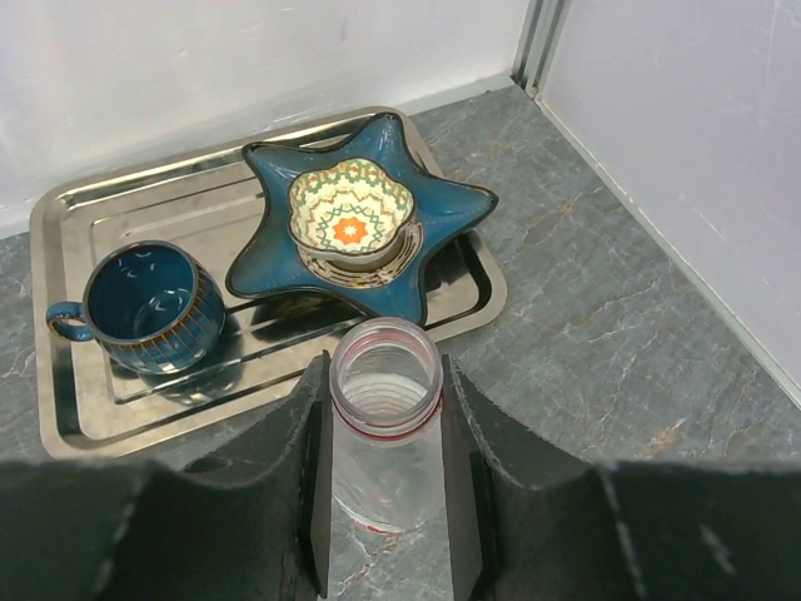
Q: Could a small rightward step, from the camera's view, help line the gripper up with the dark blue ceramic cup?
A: no
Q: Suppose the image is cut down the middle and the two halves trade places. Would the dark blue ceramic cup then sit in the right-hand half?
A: yes
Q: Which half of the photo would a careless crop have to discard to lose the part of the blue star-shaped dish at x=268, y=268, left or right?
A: left
